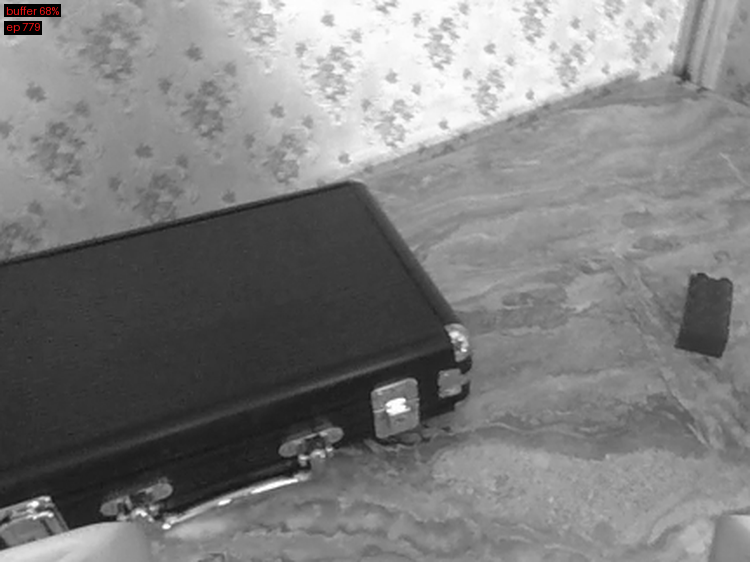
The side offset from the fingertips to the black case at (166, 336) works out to 15.0 centimetres left.
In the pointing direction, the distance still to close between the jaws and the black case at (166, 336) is 27.8 centimetres.
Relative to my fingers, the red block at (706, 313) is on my right.
